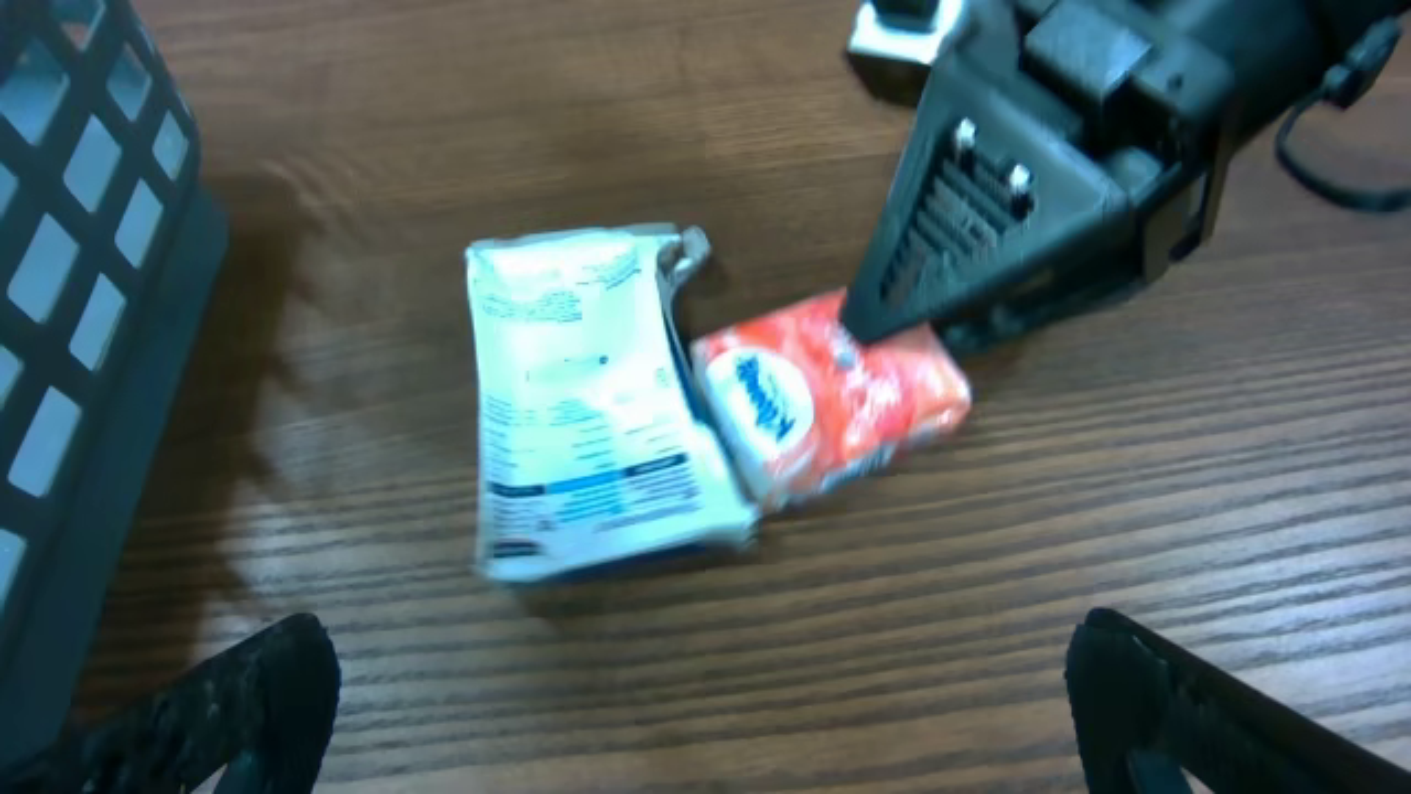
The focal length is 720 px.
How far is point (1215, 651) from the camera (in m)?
0.206
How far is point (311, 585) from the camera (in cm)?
21.3
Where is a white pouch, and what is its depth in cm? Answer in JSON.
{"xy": [609, 488], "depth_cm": 20.3}
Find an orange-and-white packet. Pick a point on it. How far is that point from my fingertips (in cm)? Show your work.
Where the fingertips would meet: pixel (701, 652), depth ≈ 9.5 cm
Orange-and-white packet: pixel (825, 404), depth ≈ 21.5 cm
Forward = object depth - fingertip depth = 21.5 - 9.5 = 12.0 cm
Right of the fingertips ≈ 3.6 cm
Down from the fingertips ≈ -3.2 cm
Distance = √(forward² + right² + down²) = √(12.0² + 3.6² + (-3.2)²) = 12.9 cm
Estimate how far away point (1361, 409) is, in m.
0.246
